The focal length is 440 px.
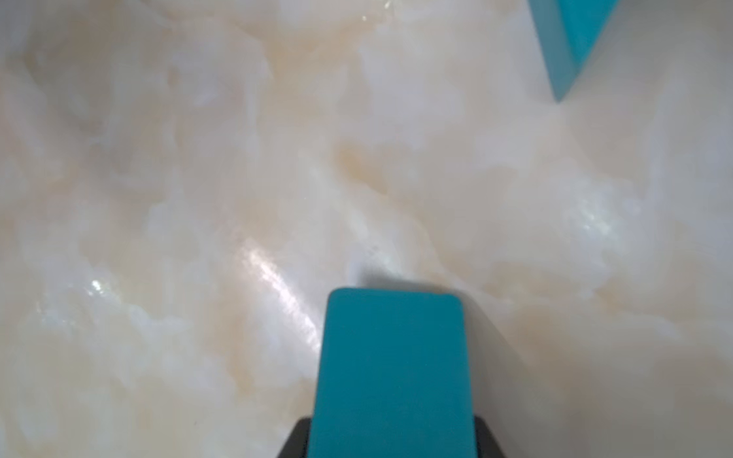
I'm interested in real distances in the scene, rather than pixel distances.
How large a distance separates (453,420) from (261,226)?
0.205 ft

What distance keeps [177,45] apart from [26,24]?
0.053 meters

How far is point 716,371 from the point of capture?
8.5cm

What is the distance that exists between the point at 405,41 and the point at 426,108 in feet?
0.050

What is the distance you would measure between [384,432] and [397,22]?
79 millimetres

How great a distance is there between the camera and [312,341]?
11.0 cm

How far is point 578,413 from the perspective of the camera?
0.093 meters

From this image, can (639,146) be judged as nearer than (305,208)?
Yes

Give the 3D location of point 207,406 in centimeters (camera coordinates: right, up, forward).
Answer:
(-4.1, -4.3, 12.0)

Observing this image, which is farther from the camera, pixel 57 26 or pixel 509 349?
pixel 57 26

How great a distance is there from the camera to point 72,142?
128 mm

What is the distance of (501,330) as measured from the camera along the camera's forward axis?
97 millimetres

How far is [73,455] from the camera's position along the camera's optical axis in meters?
0.134

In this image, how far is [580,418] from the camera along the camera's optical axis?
3.66 inches

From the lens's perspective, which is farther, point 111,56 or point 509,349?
point 111,56

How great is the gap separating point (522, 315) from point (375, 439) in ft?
0.135

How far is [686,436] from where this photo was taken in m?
0.087

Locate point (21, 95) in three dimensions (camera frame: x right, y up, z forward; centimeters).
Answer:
(-10.1, 3.7, 13.2)

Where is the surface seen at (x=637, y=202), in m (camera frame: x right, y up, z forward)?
(0.056, 0.005, 0.087)

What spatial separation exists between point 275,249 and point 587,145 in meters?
0.075

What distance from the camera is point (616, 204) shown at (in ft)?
0.288
